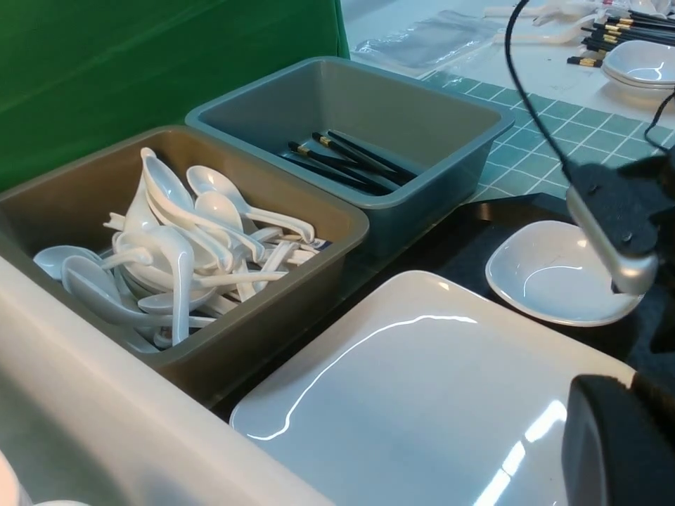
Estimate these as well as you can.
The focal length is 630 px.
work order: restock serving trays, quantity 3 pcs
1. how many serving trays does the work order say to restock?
3 pcs
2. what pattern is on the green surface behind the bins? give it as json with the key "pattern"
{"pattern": "grid of light lines"}
3. distance camera the small white dish located at (552,281)
Measure in centimeters.
Approx. 56.2 cm
4. What's the z-distance of pixel (368,210) from the camera? Measure in centimeters.
Approx. 55.5 cm
5. What's the distance from my viewpoint to pixel (555,287)? Measure in centimeters.
Approx. 55.6 cm
6. How far does the camera sit from pixel (303,214)? Measure in centimeters.
Approx. 57.9 cm
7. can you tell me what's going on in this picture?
a bin of white spoons and a bin of black chopsticks sit beside a dark tray holding a white plate and a small white bowl, with more tableware in the background.
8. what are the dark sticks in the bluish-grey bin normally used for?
they're chopsticks, used for picking up food when eating.
